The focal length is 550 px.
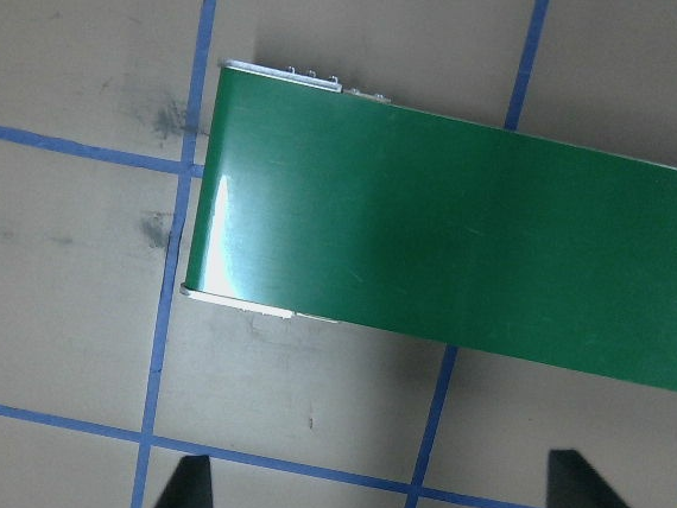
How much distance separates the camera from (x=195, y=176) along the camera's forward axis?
438mm

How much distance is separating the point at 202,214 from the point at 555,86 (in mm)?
282

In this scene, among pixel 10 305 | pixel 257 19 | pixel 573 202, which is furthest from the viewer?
pixel 10 305

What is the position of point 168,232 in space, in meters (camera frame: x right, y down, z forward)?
(-0.138, -0.018, 0.446)

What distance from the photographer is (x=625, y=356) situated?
39.1 centimetres

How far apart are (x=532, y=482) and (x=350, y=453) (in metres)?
0.163

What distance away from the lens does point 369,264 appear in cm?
37.7

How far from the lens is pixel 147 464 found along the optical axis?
484 mm

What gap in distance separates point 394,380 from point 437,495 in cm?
11.7

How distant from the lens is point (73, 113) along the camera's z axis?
0.430 metres

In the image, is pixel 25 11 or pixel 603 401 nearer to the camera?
pixel 25 11

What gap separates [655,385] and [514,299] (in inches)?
4.87

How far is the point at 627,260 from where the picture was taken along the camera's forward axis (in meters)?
0.379

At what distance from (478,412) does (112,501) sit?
1.104 ft

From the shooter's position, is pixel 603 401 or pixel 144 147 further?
pixel 603 401

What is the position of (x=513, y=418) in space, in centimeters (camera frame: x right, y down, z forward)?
(15.1, 14.2, 47.2)

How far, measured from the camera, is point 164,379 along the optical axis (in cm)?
46.9

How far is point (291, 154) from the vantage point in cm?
36.5

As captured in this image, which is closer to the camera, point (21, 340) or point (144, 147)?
point (144, 147)

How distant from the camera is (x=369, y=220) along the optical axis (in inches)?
14.67

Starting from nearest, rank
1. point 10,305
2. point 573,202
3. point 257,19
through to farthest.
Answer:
1. point 573,202
2. point 257,19
3. point 10,305

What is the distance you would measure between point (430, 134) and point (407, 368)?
20.3 centimetres

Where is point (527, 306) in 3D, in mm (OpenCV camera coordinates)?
(132, 37, 383)
